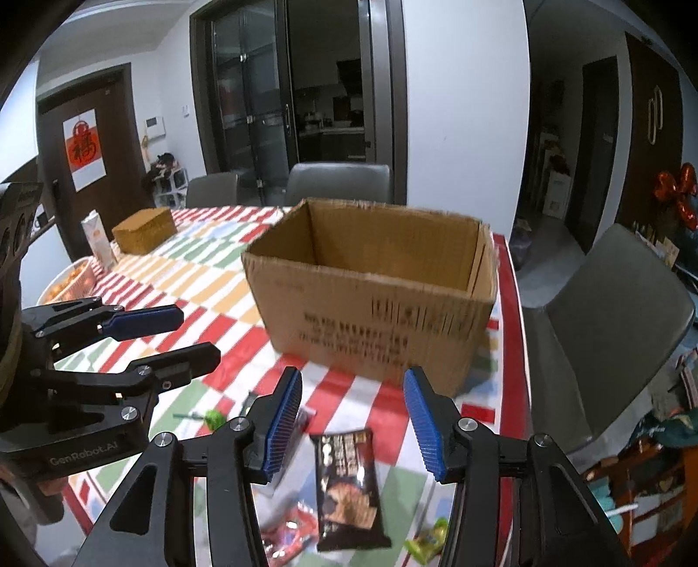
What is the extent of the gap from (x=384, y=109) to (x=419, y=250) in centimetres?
132.4

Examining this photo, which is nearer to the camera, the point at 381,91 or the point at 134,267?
the point at 134,267

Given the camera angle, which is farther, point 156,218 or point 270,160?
point 270,160

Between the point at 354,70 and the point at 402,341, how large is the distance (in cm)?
384.6

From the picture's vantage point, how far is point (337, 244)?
14.50 inches

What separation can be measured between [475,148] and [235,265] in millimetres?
1182

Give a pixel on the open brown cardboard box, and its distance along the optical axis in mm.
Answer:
(371, 314), 223 mm

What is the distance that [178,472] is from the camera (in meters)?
0.06

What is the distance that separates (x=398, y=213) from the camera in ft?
1.00

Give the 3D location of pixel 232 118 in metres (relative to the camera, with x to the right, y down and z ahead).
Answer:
(-0.882, -1.331, 1.495)

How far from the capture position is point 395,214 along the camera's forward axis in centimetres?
30.8

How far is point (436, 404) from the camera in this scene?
3.62 inches

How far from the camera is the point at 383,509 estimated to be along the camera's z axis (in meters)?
0.19

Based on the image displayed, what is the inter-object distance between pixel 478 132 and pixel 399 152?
0.42 m

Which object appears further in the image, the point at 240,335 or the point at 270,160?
the point at 270,160

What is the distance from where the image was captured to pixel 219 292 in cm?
45.4

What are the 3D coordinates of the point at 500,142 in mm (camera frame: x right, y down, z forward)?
(699, -746, 971)

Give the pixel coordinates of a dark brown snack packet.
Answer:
[349, 484]

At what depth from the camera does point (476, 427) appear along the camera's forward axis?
7.5 centimetres
